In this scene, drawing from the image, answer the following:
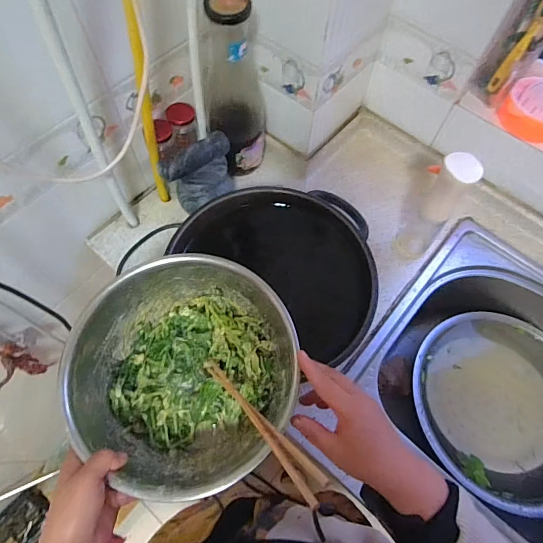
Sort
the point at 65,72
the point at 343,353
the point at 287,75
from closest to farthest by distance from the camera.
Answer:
the point at 65,72, the point at 343,353, the point at 287,75

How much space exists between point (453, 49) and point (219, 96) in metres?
0.387

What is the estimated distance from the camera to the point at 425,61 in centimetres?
65.4

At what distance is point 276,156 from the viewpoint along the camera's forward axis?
765mm

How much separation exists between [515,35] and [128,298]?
69.5 centimetres

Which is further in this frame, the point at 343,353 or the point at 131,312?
the point at 343,353

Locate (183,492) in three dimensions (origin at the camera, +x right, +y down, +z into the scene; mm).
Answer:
(-85, 213, 368)

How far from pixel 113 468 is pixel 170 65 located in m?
0.576

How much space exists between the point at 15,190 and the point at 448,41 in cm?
69.0

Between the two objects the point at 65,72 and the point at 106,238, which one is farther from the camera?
the point at 106,238

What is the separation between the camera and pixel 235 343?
489 millimetres

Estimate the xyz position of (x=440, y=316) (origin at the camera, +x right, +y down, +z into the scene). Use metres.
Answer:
(0.370, 0.098, 0.835)

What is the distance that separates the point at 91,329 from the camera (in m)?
0.440

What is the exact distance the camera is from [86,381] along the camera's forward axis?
0.435 meters

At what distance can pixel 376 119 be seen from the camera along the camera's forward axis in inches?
31.08

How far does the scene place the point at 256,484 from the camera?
547 mm

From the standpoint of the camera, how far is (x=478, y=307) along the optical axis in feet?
2.598

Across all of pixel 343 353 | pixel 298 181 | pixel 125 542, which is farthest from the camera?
pixel 125 542

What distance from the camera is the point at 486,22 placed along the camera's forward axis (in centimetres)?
55.7

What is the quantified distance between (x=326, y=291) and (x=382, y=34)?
0.458 meters

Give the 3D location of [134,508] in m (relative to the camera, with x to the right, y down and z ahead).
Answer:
(-0.407, 0.705, 1.133)

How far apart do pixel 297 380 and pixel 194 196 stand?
0.383 m

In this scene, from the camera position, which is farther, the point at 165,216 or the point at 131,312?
the point at 165,216
